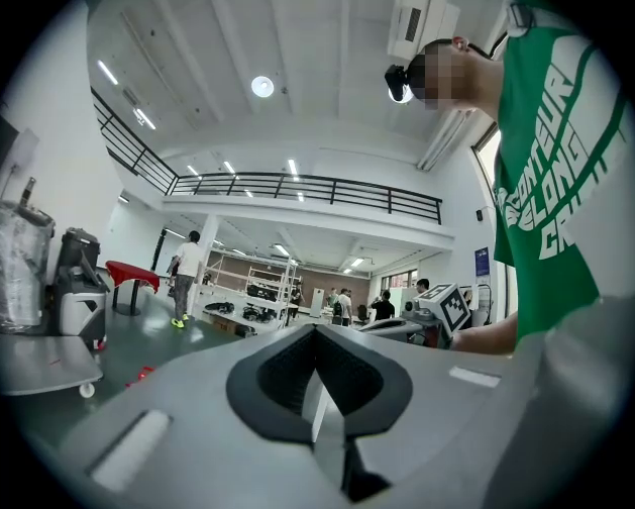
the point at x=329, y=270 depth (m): 7.1
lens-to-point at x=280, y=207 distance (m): 2.8
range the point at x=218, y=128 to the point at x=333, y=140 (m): 4.1
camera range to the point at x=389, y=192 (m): 3.0
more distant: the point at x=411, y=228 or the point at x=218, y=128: point at x=218, y=128
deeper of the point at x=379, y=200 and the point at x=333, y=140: point at x=333, y=140
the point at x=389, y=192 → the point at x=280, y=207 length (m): 2.4
